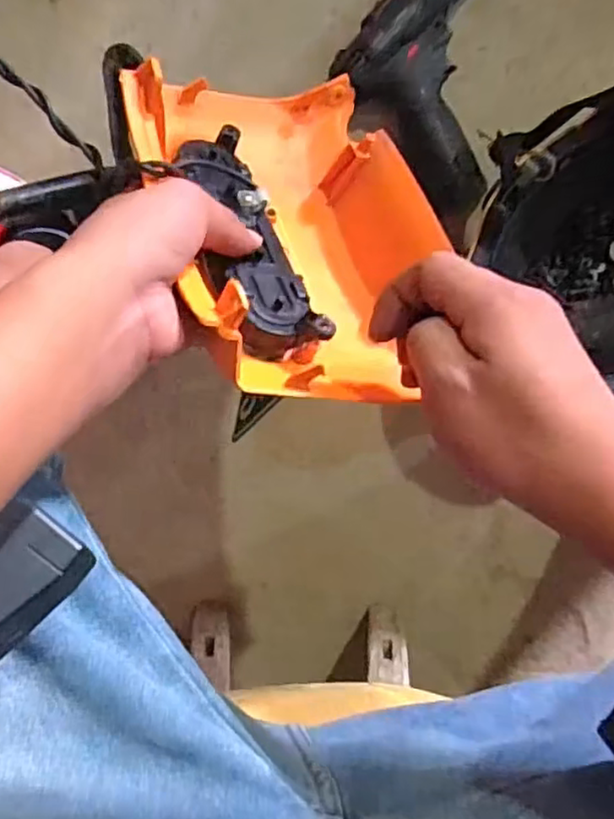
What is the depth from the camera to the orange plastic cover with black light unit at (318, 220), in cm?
37.5
